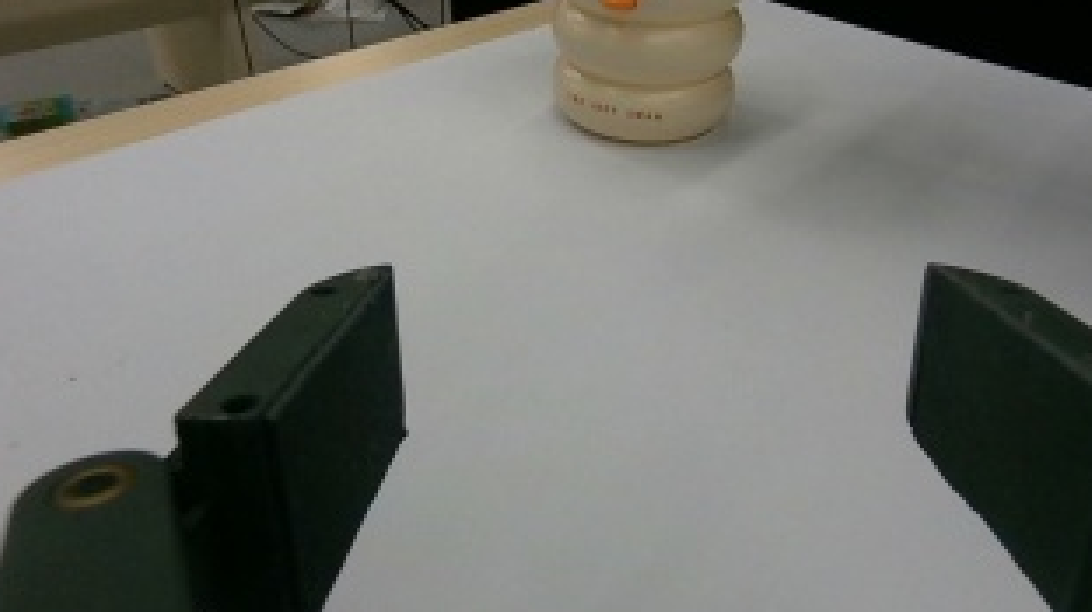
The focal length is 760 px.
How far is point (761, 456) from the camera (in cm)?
24.2
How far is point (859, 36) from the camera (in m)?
0.58
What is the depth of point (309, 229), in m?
0.33
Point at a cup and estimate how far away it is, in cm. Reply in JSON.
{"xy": [645, 22], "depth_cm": 36.9}
